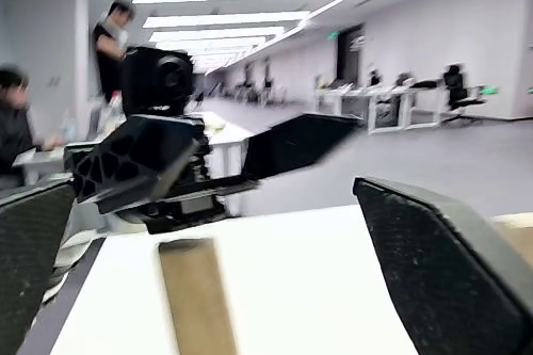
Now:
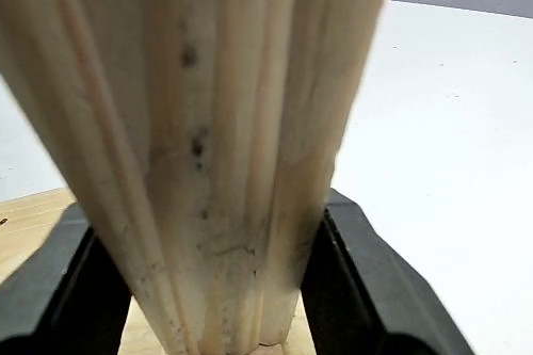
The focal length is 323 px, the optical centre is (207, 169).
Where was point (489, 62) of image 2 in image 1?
out of view
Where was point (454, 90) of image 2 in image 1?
out of view
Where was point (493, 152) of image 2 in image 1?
out of view
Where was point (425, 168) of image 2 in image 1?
out of view
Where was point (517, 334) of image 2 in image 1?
out of view
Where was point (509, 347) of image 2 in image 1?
out of view
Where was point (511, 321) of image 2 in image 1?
out of view
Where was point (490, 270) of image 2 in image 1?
out of view
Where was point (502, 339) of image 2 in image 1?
out of view
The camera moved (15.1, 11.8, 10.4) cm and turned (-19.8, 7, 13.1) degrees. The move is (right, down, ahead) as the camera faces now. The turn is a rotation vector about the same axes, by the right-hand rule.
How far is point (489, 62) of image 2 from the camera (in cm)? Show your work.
In image 1: out of view, so can't triangulate
Depth ~ 26.5 cm
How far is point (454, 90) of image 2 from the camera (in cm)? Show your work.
In image 1: out of view, so can't triangulate
Depth ~ 24.5 cm
